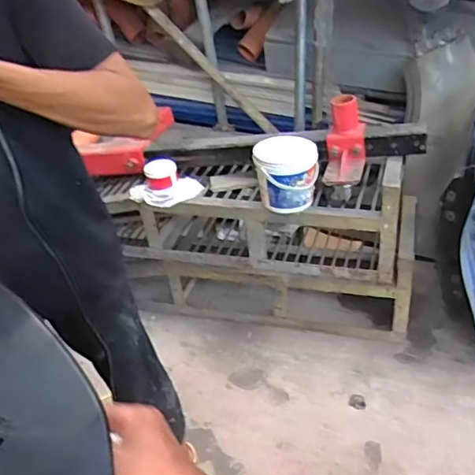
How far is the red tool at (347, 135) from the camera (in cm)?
171.0
